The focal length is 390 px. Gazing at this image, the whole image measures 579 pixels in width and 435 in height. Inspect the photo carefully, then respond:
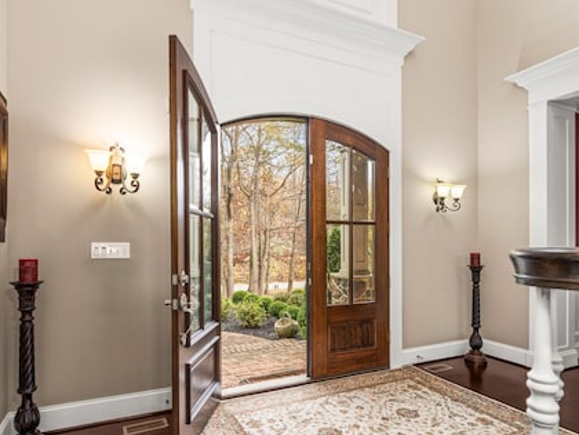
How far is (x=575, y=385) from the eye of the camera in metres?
3.29

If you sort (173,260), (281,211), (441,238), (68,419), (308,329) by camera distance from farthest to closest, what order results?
(281,211)
(441,238)
(308,329)
(68,419)
(173,260)

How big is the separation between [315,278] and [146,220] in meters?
1.51

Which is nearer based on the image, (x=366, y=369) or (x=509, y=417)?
(x=509, y=417)

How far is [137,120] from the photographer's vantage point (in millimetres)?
2844

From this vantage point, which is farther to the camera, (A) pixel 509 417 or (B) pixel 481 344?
(B) pixel 481 344

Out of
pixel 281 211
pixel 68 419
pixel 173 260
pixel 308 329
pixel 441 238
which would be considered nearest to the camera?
pixel 173 260

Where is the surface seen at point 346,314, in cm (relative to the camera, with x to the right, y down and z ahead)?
(53, 91, 357)

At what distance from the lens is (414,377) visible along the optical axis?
3457mm

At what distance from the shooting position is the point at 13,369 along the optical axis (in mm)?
2424

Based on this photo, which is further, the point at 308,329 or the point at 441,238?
the point at 441,238

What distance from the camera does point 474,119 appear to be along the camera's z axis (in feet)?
14.7

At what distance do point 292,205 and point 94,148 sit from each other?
4651 mm

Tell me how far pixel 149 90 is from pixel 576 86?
12.1ft

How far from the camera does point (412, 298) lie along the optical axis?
395 cm

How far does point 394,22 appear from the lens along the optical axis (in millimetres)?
4014

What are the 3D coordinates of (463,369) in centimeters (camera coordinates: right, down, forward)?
(170, 149, 371)

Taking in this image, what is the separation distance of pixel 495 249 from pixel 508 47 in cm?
213

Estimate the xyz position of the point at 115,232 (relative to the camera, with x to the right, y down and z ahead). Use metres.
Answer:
(-1.23, 0.11, 2.71)

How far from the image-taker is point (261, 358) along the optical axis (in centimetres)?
442

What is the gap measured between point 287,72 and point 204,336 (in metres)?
2.29

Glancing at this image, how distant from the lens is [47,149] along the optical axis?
259cm

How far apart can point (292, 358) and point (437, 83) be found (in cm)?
343
